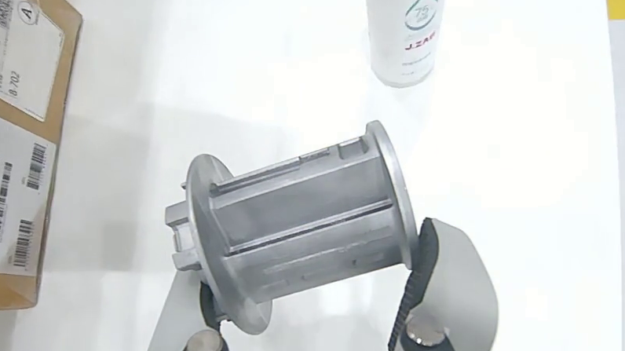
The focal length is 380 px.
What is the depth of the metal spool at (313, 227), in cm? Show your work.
Real span ≈ 6.7 cm
Endpoints: (174, 255), (411, 208)
Span in pixels = √((411 - 174)² + (255 - 208)²) = 242 px
Distance from the camera = focal length · real span / span in pixels = 380 · 6.7 / 242 = 10.5 cm
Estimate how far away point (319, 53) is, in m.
0.256
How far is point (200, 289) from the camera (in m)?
0.103
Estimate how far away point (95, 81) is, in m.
0.288
